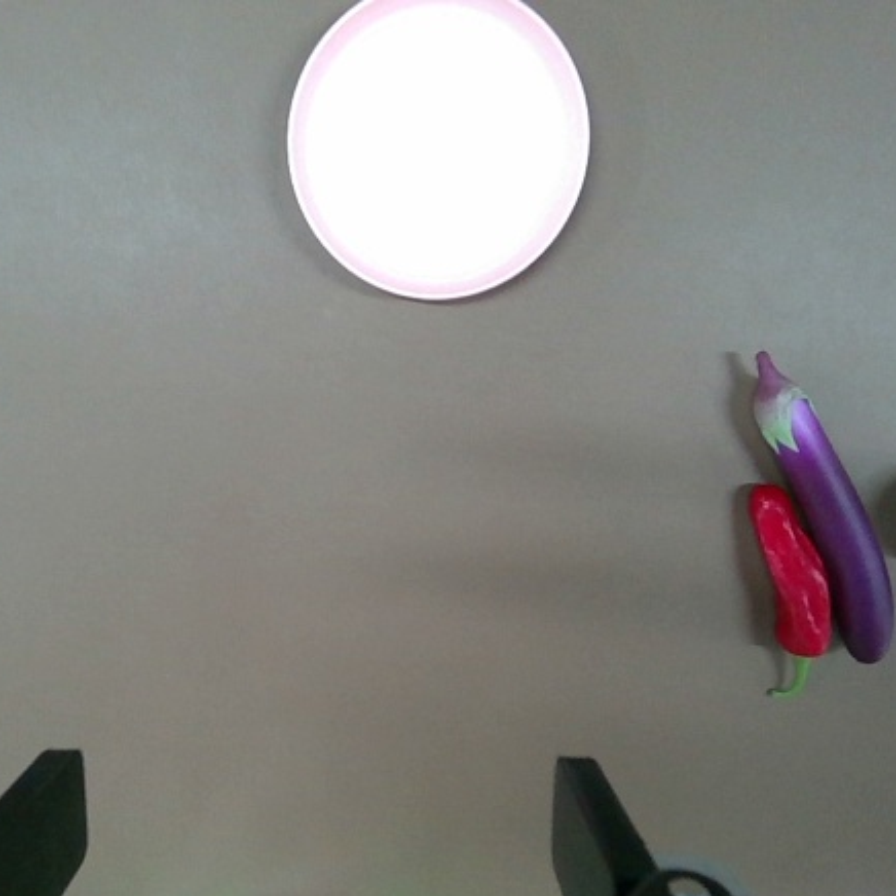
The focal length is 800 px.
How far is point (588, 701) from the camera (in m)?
0.641
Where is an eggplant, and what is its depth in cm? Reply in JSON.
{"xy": [823, 488], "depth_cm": 56.1}
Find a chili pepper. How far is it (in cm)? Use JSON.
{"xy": [804, 627], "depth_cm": 58.3}
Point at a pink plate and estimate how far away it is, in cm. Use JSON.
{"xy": [438, 134], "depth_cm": 53.7}
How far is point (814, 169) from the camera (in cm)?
54.5
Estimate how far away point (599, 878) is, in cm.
11.9
